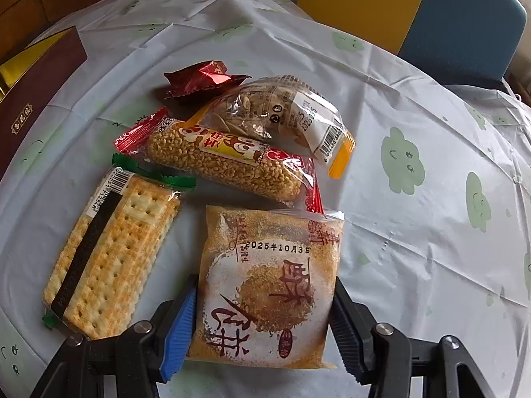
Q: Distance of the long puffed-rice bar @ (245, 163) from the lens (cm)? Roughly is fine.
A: 12 cm.
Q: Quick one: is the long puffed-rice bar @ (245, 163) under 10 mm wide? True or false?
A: False.
